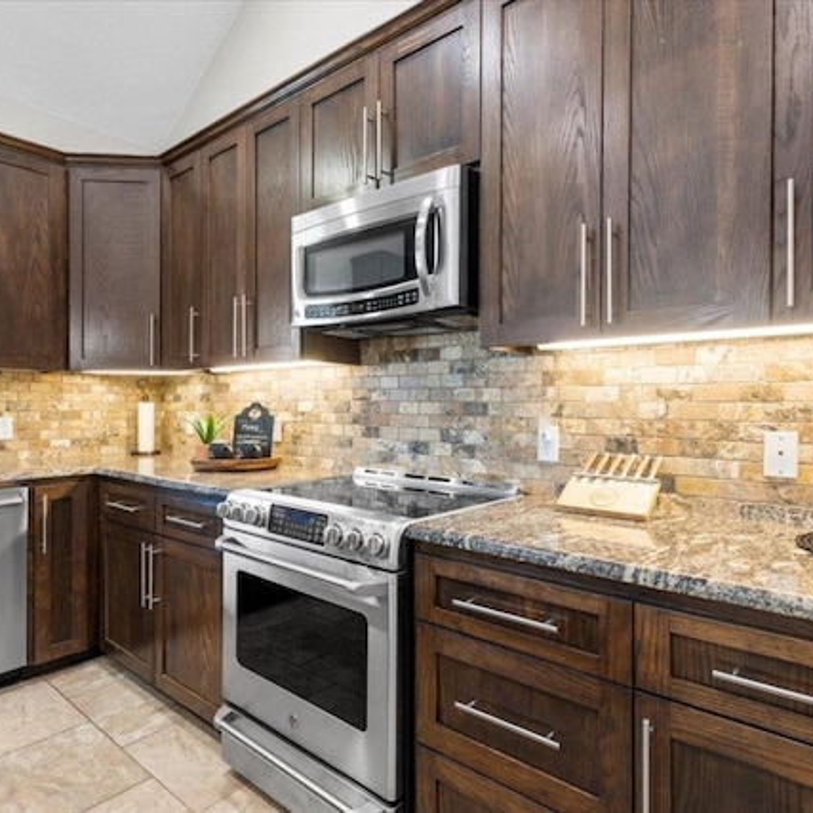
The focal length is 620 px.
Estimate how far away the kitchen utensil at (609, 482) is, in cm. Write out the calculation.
Edge pixels: (565, 483), (660, 492)
Physical span ≈ 26.4 cm
Span in the image = √((660 − 565)² + (492 − 483)²) = 95 px
Depth = focal length × physical span / span in the image = 620 × 26.4 / 95 = 172.3 cm
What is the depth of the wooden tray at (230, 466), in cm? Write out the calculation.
Edge pixels: (191, 465), (280, 463)
Physical span ≈ 38.9 cm
Span in the image = √((280 − 191)² + (465 − 463)²) = 89 px
Depth = focal length × physical span / span in the image = 620 × 38.9 / 89 = 271.0 cm
